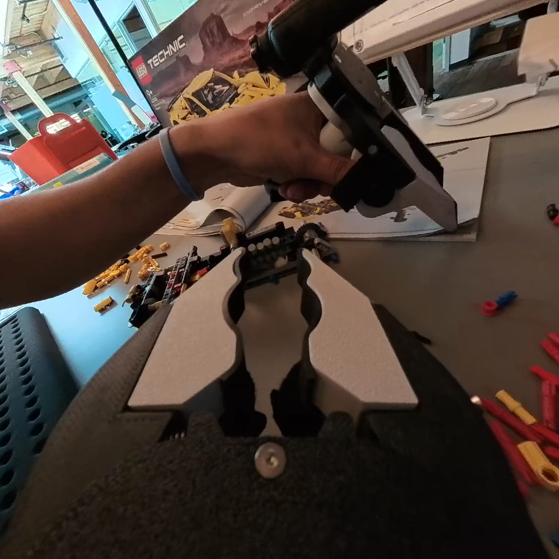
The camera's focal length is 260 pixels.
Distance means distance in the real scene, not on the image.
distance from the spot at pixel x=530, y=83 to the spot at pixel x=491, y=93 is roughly 59 mm
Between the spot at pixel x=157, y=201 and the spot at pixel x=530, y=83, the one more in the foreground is the spot at pixel x=157, y=201.
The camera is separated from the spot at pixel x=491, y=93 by 399 mm.
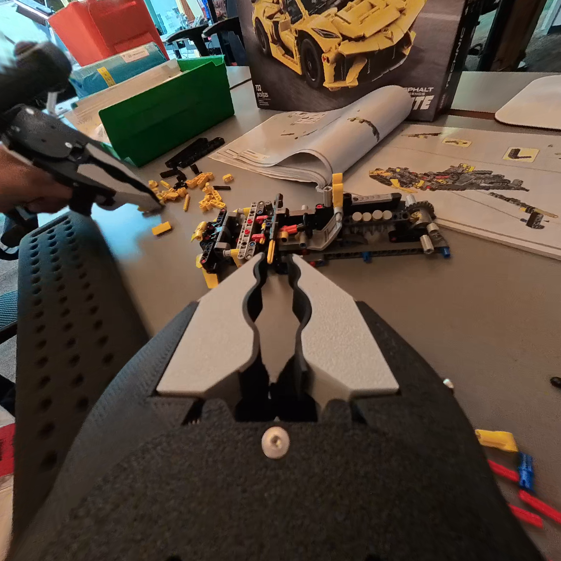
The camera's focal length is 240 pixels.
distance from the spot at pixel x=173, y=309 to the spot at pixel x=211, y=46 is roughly 3234 mm
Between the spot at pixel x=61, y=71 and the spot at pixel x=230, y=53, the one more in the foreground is the spot at pixel x=61, y=71.
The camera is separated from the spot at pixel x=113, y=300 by 230 mm.
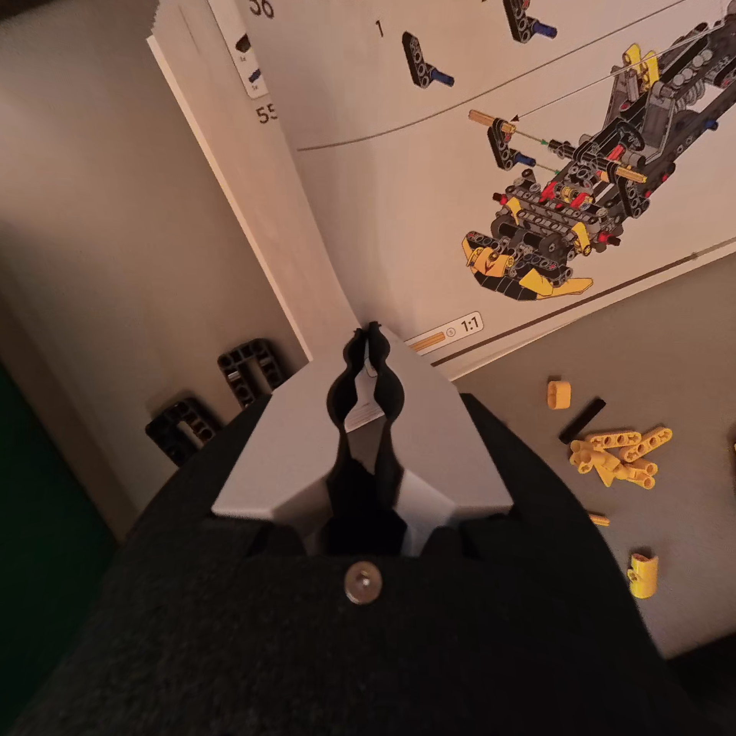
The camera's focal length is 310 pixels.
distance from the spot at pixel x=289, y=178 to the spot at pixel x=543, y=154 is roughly 120 mm
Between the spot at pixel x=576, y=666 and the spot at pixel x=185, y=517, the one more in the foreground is the spot at pixel x=576, y=666.
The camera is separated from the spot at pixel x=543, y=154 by 146 mm.
